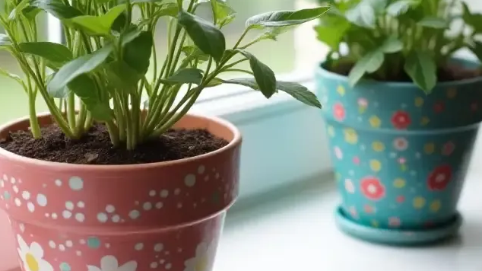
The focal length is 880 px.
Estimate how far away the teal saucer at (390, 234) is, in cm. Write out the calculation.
Edges: (336, 224), (458, 231)
Actual size: about 12.9 cm
Size in the image = sqrt((458 - 336)^2 + (231 - 224)^2) = 122 px
Depth = focal length * actual size / size in the image = 880 * 12.9 / 122 = 93.0 cm
